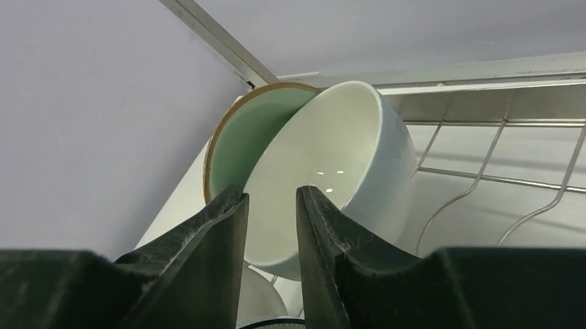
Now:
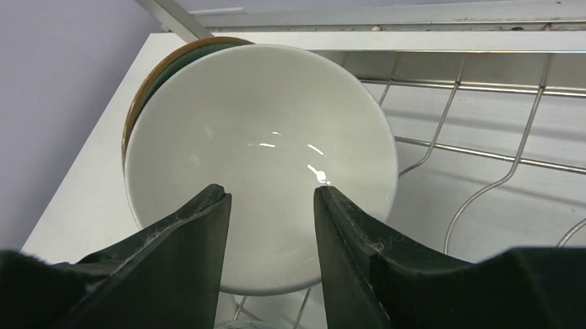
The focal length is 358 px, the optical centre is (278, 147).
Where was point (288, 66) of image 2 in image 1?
[341, 102]
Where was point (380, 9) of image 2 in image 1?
[445, 67]
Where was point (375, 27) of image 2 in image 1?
[439, 83]
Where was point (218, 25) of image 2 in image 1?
hidden
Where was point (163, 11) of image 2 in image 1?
[246, 65]
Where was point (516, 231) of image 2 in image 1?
hidden
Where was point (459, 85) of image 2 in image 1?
[506, 122]
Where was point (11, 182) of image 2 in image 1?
[113, 216]
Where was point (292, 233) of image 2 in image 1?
hidden
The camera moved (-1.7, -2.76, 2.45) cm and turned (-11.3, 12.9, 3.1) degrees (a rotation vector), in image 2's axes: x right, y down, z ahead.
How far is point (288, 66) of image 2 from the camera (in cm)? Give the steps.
In image 1: (341, 102)
Lens distortion: small
Without the rotation = (341, 102) rotated by (11.3, -12.9, -3.1) degrees = (256, 27)
Parallax in y = 27 - 66 = -39 px
Pixels from centre = 27 - 147 = -120 px
Depth = (focal length * move down - pixels from centre * move ahead) / parallax = (358 * (-2.76) - (-120) * 2.45) / (-39) = (-988.08 - (-294)) / (-39) = -694.08 / (-39) = 17.8 cm
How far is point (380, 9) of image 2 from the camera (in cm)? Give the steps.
In image 1: (445, 67)
Lens distortion: small
Without the rotation = (445, 67) rotated by (11.3, -12.9, -3.1) degrees = (356, -9)
Parallax in x = 356 - 380 = -24 px
Pixels from centre = 356 - 278 = 78 px
Depth = (focal length * move right - pixels from centre * move ahead) / parallax = (358 * (-1.7) - 78 * 2.45) / (-24) = (-608.6 - 191.1) / (-24) = -799.7 / (-24) = 33.3 cm
